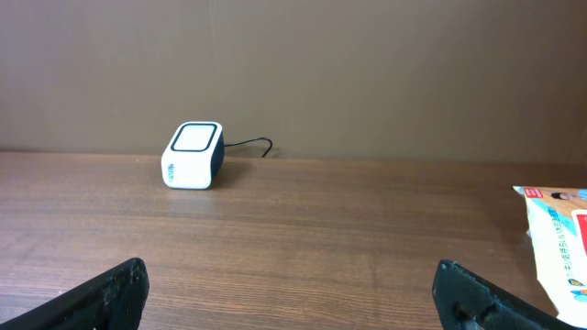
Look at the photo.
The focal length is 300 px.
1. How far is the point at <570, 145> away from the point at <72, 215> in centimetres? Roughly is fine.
90 cm
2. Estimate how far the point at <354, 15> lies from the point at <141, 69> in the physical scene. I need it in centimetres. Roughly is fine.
43 cm
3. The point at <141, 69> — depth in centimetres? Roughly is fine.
61 cm
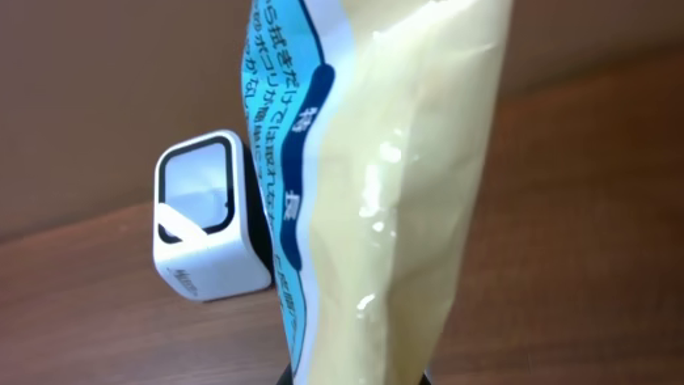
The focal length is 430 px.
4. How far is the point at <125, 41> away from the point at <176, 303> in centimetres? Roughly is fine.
23 cm
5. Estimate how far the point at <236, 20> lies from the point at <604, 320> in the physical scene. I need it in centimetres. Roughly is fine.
34 cm
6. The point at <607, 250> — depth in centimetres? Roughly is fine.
28 cm
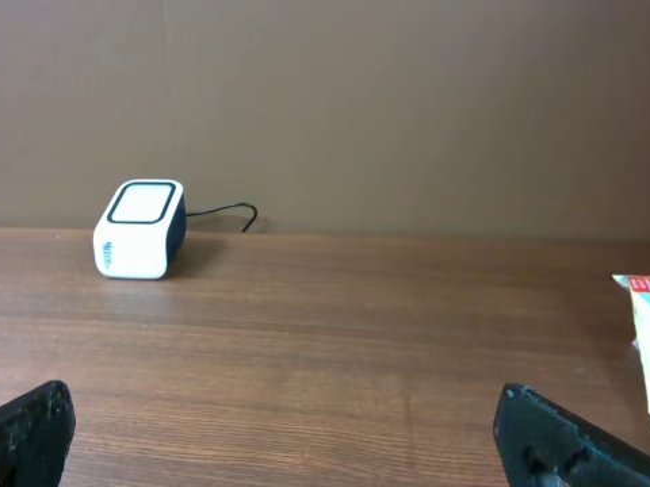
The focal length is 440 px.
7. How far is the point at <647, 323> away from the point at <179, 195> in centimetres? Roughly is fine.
49 cm
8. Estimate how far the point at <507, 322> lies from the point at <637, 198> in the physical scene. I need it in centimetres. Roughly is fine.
32 cm
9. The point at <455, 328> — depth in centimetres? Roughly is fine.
44 cm
